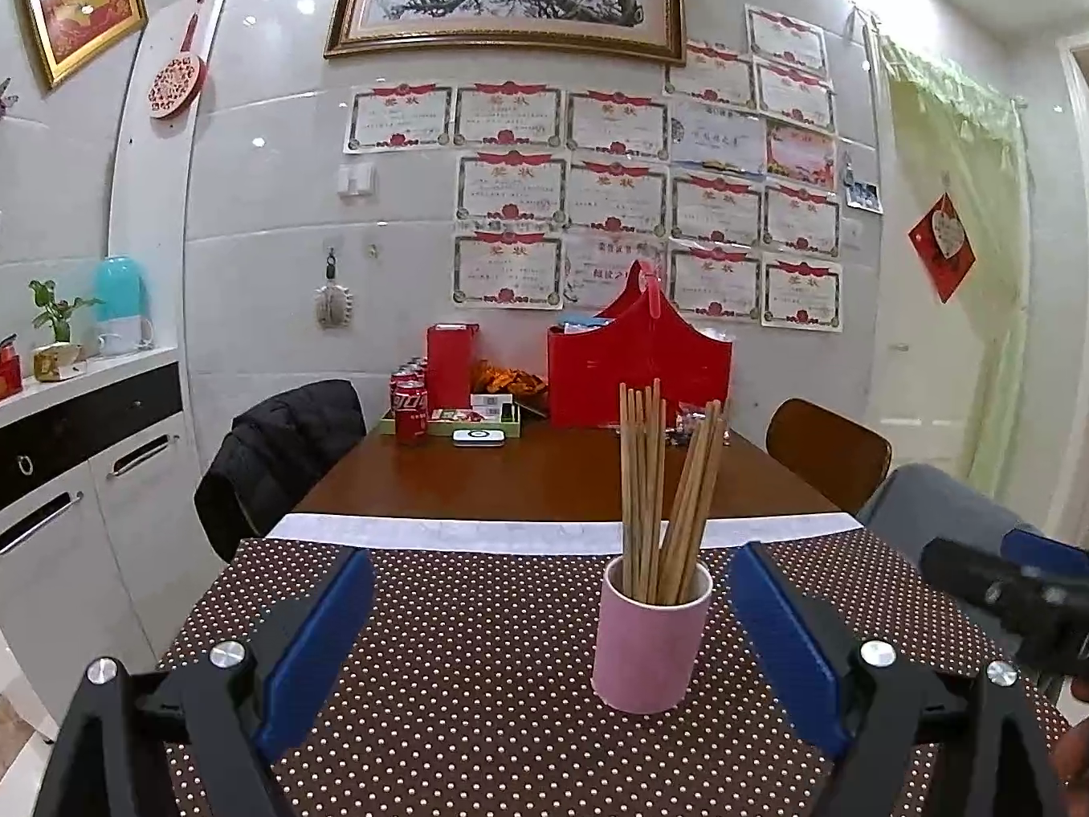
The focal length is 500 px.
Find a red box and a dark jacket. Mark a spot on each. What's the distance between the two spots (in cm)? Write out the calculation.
Red box: pixel (646, 342), depth: about 102.9 cm
Dark jacket: pixel (288, 440), depth: about 76.7 cm
Difference across the image: about 68.0 cm
Depth difference = 102.9 - 76.7 = 26.2 cm
Total distance = sqrt(difference across the image^2 + depth difference^2) = sqrt(68.0^2 + 26.2^2) = 72.9 cm
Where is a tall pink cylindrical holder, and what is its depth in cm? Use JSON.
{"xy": [646, 647], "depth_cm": 31.3}
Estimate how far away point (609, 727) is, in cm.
31.4
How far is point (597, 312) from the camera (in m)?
1.214
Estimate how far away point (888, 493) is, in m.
0.685
